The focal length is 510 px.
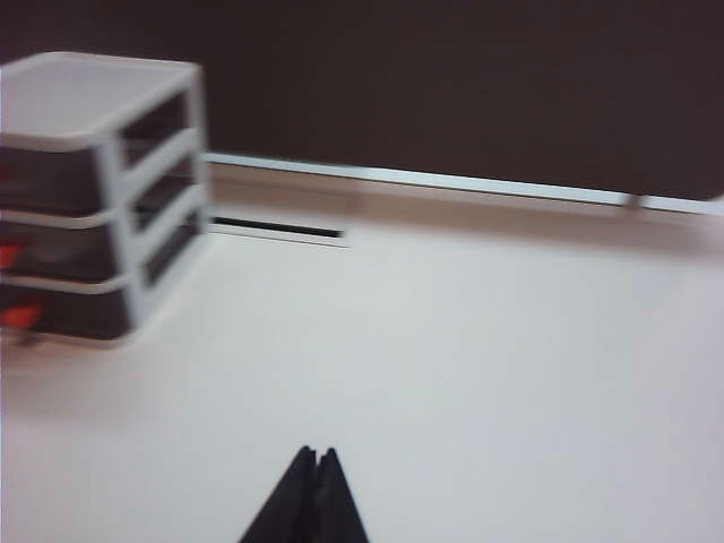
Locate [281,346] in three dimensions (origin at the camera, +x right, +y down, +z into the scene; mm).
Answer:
(-64, 57, 379)

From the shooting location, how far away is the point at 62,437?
30.5 cm

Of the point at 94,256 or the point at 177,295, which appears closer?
the point at 94,256

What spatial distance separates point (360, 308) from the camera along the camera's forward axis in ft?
1.381

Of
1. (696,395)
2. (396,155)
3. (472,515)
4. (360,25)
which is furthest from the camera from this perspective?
(396,155)

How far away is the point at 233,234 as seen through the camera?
503 mm

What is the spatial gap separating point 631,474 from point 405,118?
1.280 ft

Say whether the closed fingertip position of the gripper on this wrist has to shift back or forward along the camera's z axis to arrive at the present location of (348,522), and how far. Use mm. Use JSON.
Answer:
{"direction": "back", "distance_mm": 18}

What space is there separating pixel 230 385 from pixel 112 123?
0.179 m

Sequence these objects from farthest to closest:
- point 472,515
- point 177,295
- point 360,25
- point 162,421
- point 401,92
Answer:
1. point 401,92
2. point 360,25
3. point 177,295
4. point 162,421
5. point 472,515

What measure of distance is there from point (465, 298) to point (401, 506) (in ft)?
0.661

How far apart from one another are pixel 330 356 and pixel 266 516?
296 mm

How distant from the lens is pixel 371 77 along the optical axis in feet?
1.721

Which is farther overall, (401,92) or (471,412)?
(401,92)

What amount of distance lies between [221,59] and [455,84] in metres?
0.241

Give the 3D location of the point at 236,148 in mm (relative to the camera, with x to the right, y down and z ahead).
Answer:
(-153, -141, 598)

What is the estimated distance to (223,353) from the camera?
1.213 ft

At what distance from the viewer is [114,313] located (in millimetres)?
354

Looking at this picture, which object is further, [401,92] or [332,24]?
[401,92]

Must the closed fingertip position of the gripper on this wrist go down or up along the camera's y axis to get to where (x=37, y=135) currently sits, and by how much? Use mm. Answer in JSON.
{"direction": "up", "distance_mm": 110}

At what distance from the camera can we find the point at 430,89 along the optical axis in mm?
525

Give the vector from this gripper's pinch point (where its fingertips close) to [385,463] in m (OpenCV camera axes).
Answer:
(0.019, 0.076, 0.207)

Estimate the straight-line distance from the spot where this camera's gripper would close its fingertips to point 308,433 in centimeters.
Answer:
23.2

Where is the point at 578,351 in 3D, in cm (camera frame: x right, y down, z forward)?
(16.0, 6.2, 39.4)

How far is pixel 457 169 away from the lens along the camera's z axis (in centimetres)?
58.0

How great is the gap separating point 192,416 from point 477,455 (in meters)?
0.177

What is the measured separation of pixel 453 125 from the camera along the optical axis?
54.7 centimetres
